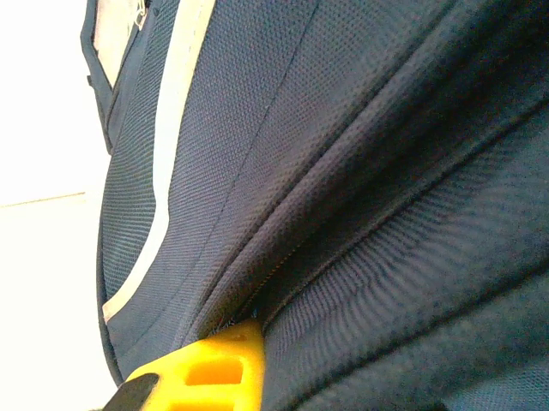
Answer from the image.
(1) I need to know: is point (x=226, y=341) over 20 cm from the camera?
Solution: No
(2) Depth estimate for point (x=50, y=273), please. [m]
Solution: I'd estimate 0.678 m.
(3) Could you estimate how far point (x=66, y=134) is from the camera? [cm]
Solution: 55.5 cm, roughly.
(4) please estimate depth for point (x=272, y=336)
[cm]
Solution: Looks like 7.0 cm.
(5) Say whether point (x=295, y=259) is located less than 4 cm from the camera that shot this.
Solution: No
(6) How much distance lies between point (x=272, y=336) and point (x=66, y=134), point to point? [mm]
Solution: approx 616 mm
